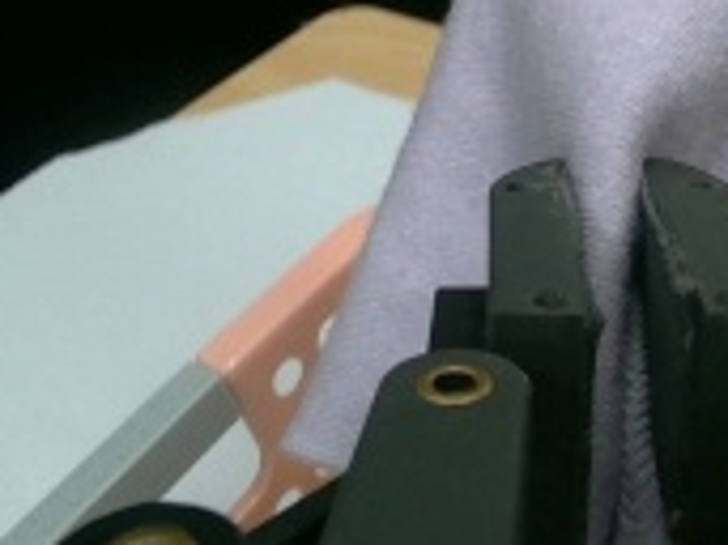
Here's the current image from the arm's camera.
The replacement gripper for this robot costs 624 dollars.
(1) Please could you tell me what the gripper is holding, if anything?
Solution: A piece of lilac fabric
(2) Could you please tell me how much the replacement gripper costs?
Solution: The replacement gripper costs 624 dollars.
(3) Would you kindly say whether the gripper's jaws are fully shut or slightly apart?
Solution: Slightly apart
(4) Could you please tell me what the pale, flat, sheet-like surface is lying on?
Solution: The pale, flat surface is lying on top of a light wood-coloured surface.
(5) Depth to the lilac sock located at (x=610, y=70), please. Give it in centimetres.
Solution: 10.7 centimetres from the camera.
(6) How much more distant than the point at (x=385, y=257) is the point at (x=180, y=449)? Give it in centimetres.
Solution: About 8.0 centimetres.
